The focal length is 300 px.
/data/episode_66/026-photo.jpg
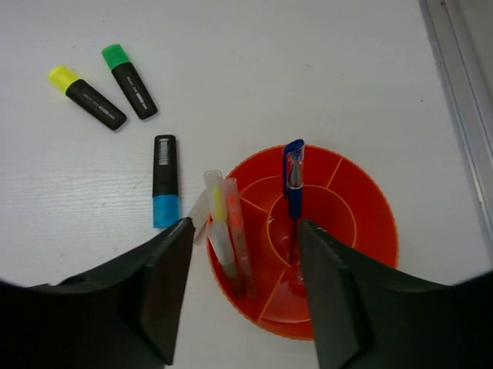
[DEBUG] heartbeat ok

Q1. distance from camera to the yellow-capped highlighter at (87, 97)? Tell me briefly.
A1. That's 13.6 in.

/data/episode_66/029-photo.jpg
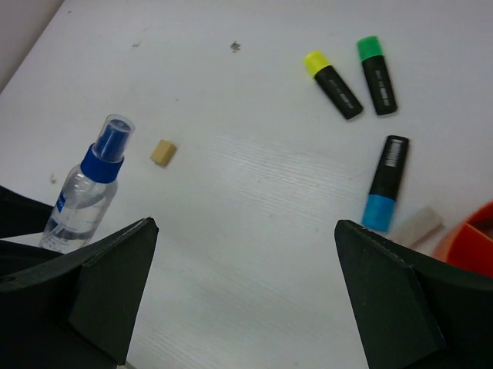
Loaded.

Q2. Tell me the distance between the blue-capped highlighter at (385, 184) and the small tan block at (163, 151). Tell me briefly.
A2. About 11.0 in apart.

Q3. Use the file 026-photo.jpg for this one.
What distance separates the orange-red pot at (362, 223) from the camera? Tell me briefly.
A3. The camera is 10.6 in from the orange-red pot at (362, 223).

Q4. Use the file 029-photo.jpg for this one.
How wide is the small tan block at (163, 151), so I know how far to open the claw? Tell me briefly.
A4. roughly 1.0 in

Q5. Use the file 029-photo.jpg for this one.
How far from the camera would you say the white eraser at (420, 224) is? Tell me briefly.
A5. 11.2 in or so.

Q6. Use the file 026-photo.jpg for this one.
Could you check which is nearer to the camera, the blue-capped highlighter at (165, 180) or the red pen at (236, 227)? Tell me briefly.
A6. It's the red pen.

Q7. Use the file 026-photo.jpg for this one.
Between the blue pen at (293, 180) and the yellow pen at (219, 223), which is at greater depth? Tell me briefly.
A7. The yellow pen, it's more distant.

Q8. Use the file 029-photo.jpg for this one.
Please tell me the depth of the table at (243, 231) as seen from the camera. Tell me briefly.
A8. It's about 13.8 in away.

